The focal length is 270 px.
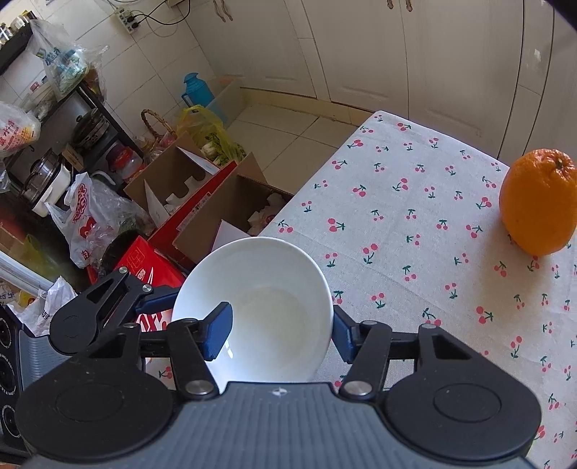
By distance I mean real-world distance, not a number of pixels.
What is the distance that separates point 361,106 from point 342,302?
3.435 feet

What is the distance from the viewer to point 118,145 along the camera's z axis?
1144 millimetres

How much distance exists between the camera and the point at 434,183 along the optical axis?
22.6 cm

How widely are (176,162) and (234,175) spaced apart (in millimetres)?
357

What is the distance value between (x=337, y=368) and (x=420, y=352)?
126 mm

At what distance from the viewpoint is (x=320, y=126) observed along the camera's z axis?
117.7cm

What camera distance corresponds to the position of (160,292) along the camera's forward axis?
180mm

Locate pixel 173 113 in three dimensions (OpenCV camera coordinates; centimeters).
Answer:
(-64.1, -81.7, 139.8)

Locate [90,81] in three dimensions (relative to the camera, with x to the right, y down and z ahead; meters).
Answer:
(-0.767, -0.676, 0.730)

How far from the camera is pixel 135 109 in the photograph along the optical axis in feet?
3.999

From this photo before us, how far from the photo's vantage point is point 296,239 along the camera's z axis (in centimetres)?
24.5

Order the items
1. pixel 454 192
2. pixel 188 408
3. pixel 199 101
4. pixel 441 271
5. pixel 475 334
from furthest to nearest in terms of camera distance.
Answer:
pixel 199 101, pixel 454 192, pixel 441 271, pixel 475 334, pixel 188 408

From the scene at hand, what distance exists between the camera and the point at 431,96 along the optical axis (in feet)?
2.289

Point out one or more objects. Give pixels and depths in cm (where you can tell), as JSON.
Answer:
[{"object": "bowl", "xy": [260, 307], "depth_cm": 17.1}, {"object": "orange", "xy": [537, 202]}]

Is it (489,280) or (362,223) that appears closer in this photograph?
(489,280)

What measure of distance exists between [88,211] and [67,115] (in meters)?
0.635

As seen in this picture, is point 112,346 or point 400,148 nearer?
point 112,346

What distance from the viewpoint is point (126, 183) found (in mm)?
1137
